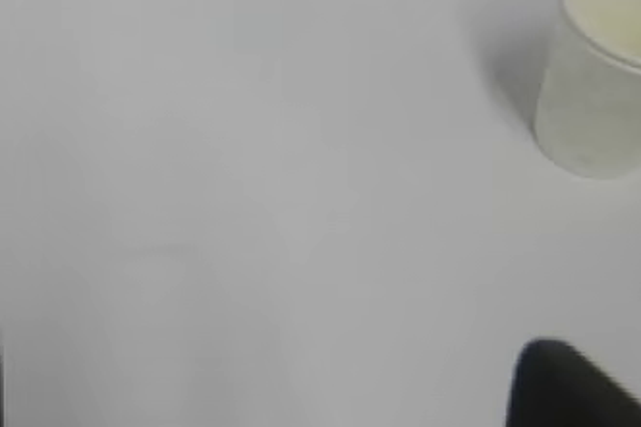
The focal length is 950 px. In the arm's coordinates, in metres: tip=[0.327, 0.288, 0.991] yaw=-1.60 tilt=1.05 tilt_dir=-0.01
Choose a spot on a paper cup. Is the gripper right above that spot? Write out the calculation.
Paper cup: at (636, 60)
Where the gripper would land: below the image
Offset right in the image ≈ 0.141 m
Offset up in the image ≈ 0.201 m
Image right, in the arm's axes = (cos(yaw), sin(yaw)) = (cos(-1.60), sin(-1.60)) = (-0.029, -1.000)
Image up, in the arm's axes = (-sin(yaw), cos(yaw)) = (1.000, -0.029)
Move = offset right × image right + offset up × image up = 0.141 × (-0.029, -1.000) + 0.201 × (1.000, -0.029) = (0.197, -0.147) m
New position = tip + move = (0.327, 0.288) + (0.197, -0.147) = (0.524, 0.141) m
Length of the move = √(0.197² + (-0.147)²) = 0.246 m
Lined up (within 0.02 m)? 0.246 ≥ 0.02, so no
